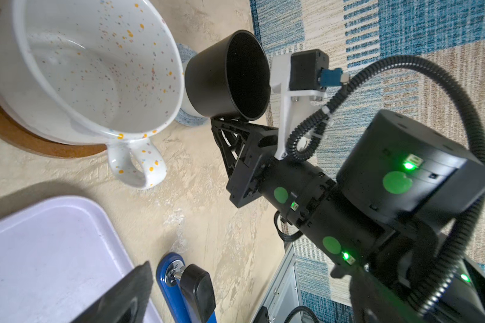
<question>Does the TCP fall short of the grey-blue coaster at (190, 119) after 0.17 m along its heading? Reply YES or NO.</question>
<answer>YES.</answer>
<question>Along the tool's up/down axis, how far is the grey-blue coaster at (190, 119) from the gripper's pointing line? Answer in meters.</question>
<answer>Around 0.007 m up, I think.</answer>
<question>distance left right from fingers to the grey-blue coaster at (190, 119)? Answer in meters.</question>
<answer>0.081 m left, approximately.</answer>
